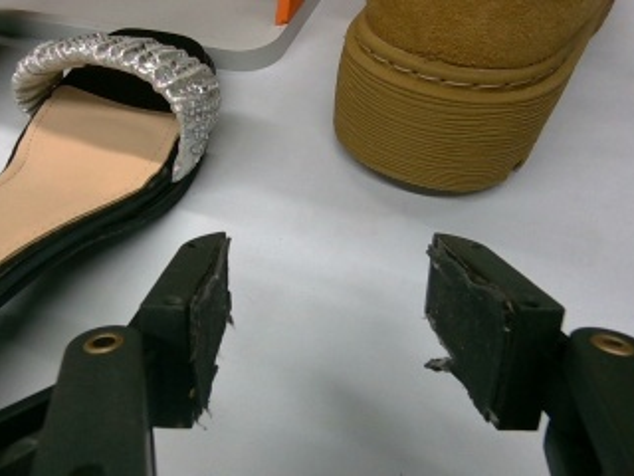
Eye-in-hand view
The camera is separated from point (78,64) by 168 mm.
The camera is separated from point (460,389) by 131 mm.
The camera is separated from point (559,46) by 145 mm.
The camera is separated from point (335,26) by 256 mm.
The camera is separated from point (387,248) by 162 mm.
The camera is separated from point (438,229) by 167 mm.
